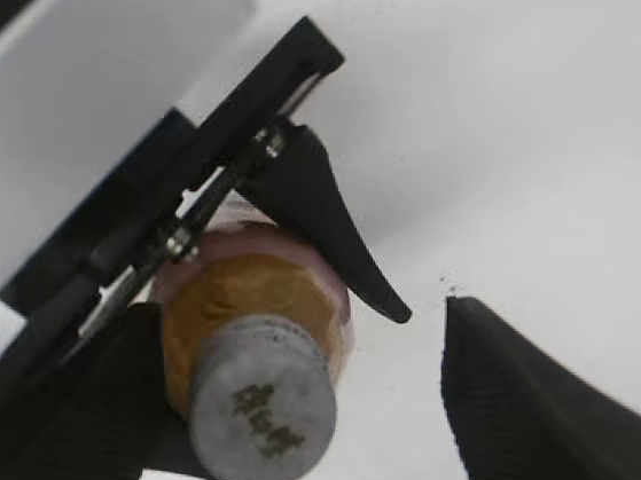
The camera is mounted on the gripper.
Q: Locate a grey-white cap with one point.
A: (263, 401)
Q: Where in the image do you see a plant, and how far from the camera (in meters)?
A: no plant in this image
